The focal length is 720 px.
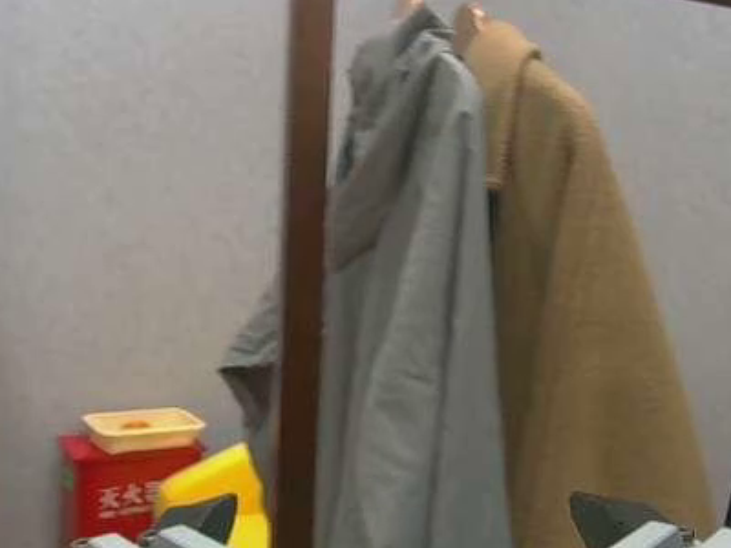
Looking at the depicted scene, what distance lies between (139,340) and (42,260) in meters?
0.340

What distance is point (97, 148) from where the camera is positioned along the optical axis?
1951mm

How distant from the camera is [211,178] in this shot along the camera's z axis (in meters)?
2.141

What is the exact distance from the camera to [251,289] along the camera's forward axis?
7.304 feet

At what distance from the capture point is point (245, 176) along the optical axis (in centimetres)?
220.3

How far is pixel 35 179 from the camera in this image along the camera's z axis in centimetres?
186.5

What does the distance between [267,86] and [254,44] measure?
12.2 cm

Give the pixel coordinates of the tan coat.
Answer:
(574, 313)

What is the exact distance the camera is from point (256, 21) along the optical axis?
7.199 feet

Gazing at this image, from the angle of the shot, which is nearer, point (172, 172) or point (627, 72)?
point (627, 72)

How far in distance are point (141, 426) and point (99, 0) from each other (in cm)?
113.1

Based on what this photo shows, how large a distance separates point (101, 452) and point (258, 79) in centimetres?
116.6

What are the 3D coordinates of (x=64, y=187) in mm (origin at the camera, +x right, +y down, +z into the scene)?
(-785, -224, 1907)

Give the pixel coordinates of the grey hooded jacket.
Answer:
(393, 313)

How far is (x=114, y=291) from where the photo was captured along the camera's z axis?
6.540 feet

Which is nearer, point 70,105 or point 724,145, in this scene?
point 724,145

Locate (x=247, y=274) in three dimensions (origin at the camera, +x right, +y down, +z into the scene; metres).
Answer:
(-0.362, 0.007, 2.225)

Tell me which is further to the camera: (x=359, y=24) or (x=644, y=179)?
(x=359, y=24)

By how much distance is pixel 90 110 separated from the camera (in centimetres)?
193.5
